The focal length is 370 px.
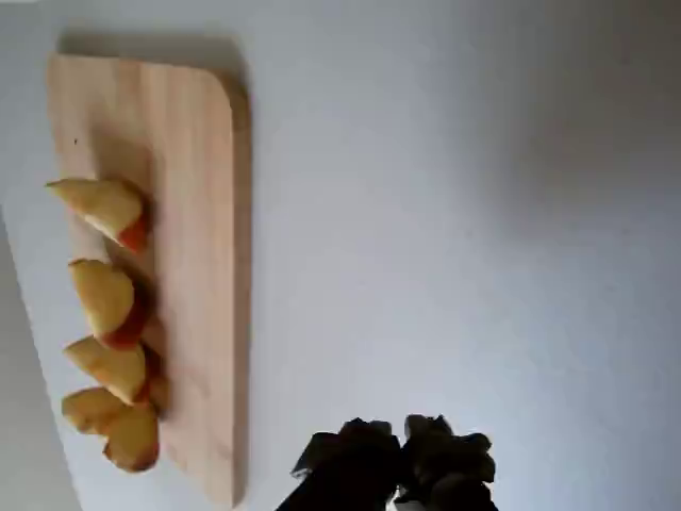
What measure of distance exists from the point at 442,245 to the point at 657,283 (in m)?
0.052

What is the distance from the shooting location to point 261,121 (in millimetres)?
142

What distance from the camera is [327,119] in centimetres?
12.6

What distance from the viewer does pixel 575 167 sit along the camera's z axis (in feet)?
0.302

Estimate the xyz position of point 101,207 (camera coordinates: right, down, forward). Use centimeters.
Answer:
(-10.2, -3.5, 18.1)

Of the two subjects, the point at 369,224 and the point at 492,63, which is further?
the point at 369,224

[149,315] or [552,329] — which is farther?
[149,315]

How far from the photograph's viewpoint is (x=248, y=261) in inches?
6.65

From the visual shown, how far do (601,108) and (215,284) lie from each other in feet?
0.501

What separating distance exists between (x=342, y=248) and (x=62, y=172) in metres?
0.205

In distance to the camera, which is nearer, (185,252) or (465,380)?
(465,380)

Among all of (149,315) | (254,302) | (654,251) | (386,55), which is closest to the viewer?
(654,251)

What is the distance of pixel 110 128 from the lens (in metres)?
0.191

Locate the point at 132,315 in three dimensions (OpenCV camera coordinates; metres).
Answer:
(-0.104, 0.021, 0.215)

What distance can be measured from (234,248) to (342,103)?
0.075 meters

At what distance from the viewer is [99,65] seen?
18.1 centimetres

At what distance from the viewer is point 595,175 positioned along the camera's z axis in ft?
0.295

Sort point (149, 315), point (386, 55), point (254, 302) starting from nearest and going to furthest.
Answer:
point (386, 55) < point (254, 302) < point (149, 315)

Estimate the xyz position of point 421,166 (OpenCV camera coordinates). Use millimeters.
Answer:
(34, -35, 113)

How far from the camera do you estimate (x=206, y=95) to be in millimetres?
146

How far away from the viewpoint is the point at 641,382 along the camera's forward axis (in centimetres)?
9.7

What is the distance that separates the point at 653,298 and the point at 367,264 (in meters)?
0.078

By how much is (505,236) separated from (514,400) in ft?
0.177
